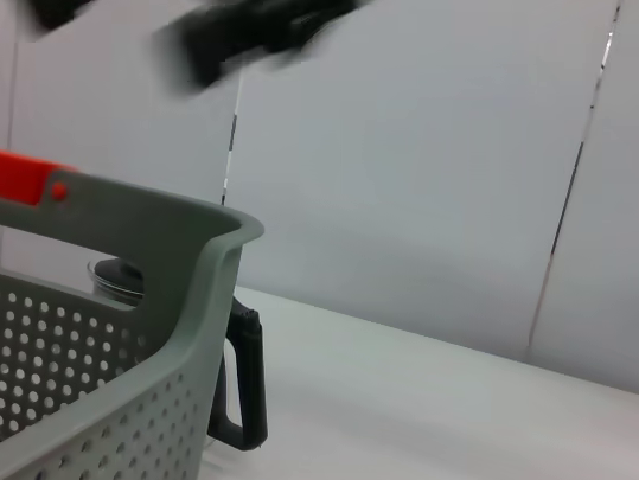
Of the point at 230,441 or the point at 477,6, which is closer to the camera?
the point at 230,441

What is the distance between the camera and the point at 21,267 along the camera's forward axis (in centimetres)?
55.4

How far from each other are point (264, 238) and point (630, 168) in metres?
0.412

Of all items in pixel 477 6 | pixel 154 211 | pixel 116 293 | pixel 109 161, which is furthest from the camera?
pixel 477 6

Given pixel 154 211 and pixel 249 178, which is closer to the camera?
pixel 154 211

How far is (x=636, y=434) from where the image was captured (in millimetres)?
673

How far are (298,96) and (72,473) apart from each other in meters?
0.680

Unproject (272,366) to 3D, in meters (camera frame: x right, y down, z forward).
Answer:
(-0.044, 0.118, 0.665)

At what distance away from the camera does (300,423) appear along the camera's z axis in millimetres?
566

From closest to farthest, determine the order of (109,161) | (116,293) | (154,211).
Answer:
1. (154,211)
2. (116,293)
3. (109,161)

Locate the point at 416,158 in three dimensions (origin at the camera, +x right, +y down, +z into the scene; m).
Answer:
(0.109, -0.092, 0.820)

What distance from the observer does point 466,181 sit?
810 mm

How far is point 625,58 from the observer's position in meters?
0.748

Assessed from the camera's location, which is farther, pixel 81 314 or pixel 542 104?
pixel 542 104

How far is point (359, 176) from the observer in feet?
2.760

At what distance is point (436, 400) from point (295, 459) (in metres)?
0.195

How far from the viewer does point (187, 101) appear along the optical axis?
75.1 centimetres

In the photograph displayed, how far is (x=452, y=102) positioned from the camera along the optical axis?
799 mm

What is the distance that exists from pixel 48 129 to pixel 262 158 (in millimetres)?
349

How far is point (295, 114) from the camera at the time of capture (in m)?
0.848

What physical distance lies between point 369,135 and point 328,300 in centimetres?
20.4

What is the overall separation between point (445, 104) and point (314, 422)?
1.306 ft

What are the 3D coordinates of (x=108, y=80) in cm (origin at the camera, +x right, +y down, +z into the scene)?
(-17.7, -13.5, 60.8)
